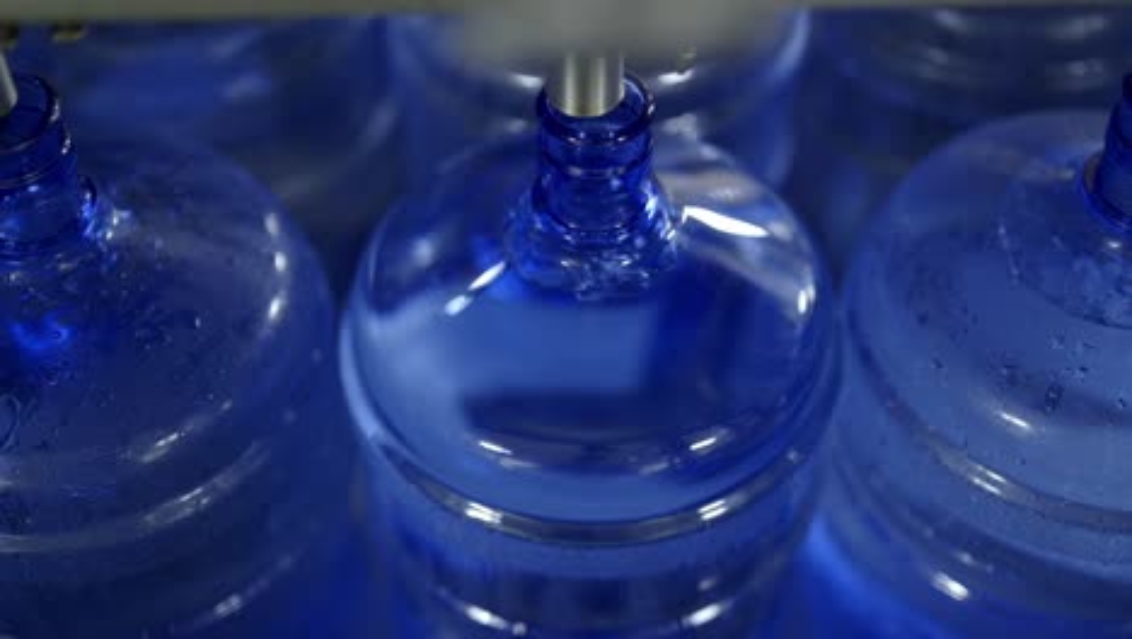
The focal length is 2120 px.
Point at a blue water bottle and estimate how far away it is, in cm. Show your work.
Position in the image: (680, 90)
Edges: (400, 90), (792, 95)
Apparent size = √((792 - 400)² + (95 - 90)²) = 392 px
True size ≈ 26.5 cm
Distance from the camera = focal length × true size / apparent size = 2120 × 26.5 / 392 = 143.3 cm
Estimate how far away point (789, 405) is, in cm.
115.1
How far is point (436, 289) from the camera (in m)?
1.158
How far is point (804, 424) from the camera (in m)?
1.170
